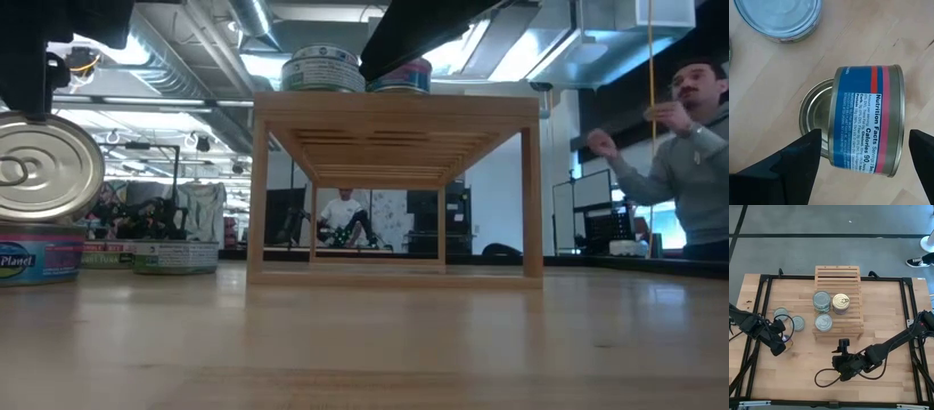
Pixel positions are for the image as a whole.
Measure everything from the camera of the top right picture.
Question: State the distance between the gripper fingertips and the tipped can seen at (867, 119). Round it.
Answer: 1 cm

